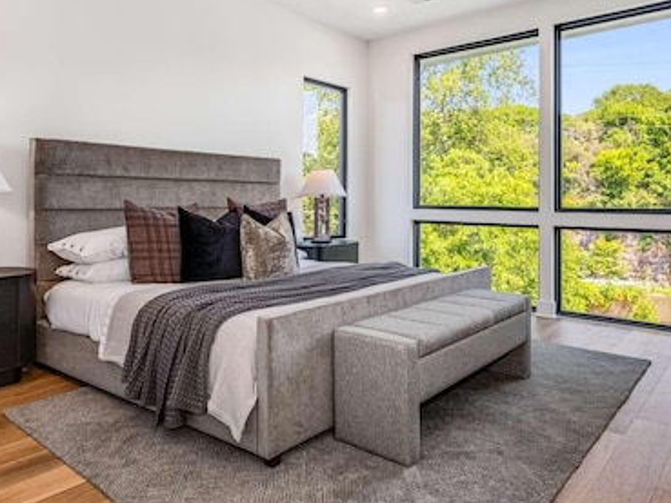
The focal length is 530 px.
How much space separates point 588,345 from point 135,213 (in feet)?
10.8

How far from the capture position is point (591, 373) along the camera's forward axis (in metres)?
3.26

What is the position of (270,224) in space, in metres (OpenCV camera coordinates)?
(-0.45, -0.21, 3.78)

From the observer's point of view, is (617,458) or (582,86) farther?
(582,86)

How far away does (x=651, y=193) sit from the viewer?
4185 mm

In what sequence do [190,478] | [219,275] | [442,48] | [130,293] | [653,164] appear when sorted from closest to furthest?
[190,478] → [130,293] → [219,275] → [653,164] → [442,48]

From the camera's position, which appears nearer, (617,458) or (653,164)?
(617,458)

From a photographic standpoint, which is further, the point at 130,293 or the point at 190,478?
the point at 130,293

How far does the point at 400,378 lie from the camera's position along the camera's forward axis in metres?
2.18

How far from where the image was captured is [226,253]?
3477 mm

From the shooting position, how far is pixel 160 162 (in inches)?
160

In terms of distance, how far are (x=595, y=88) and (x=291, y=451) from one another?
3962 mm

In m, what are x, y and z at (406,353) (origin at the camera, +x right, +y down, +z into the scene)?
(0.29, 0.40, 2.17)

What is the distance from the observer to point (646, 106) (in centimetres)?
415

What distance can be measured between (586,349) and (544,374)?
700 mm

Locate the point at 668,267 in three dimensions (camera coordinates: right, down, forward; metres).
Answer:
(2.74, 0.13, 4.19)

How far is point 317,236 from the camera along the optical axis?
5.27m

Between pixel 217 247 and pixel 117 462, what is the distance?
4.72 ft

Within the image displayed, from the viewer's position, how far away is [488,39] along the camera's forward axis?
16.5 ft

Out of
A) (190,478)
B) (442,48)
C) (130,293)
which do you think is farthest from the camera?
(442,48)

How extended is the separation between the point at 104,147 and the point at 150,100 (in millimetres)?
591

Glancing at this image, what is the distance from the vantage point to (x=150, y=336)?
2618mm

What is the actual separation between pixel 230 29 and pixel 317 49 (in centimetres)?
114
